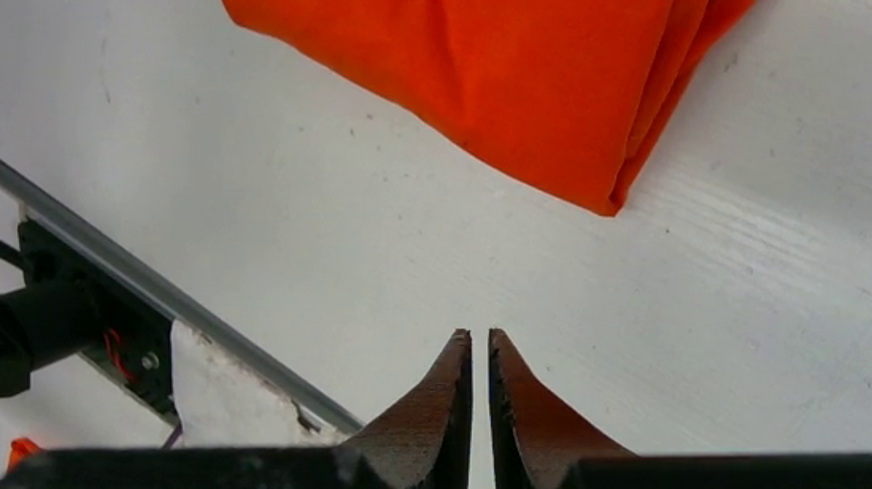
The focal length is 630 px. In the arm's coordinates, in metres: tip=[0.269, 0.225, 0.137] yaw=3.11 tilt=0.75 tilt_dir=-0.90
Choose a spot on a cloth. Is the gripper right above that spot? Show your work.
Cloth: at (536, 7)
Where the gripper would land: (647, 212)
Gap right in the image ≈ -0.033 m
Gap up in the image ≈ 0.076 m
Image right, in the arm's axes = (cos(yaw), sin(yaw)) = (cos(3.11), sin(3.11)) = (-1.000, 0.032)
Image up, in the arm's axes = (-sin(yaw), cos(yaw)) = (-0.032, -1.000)
Move = gap right × image right + gap up × image up = -0.033 × (-1.000, 0.032) + 0.076 × (-0.032, -1.000) = (0.031, -0.077) m
New position = tip + move = (0.269, 0.225) + (0.031, -0.077) = (0.300, 0.148) m
Length of the move = √(0.031² + (-0.077)²) = 0.083 m
Lined up (within 0.02 m)? 0.083 ≥ 0.02, so no
